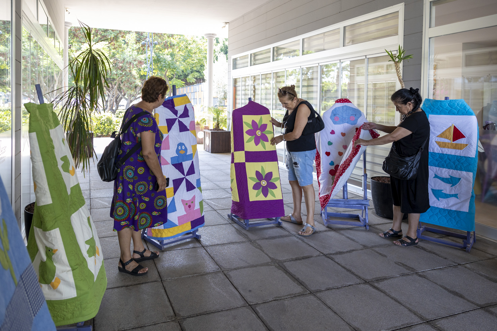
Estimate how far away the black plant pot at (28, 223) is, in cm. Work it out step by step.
Opposite edges: (34, 201), (27, 239)
Actual size ≈ 28.4 cm
Size in pixels = sqrt((34 - 27)^2 + (239 - 201)^2) = 39 px
Focal length ≈ 380 px
Depth = focal length * actual size / size in pixels = 380 * 28.4 / 39 = 276.7 cm
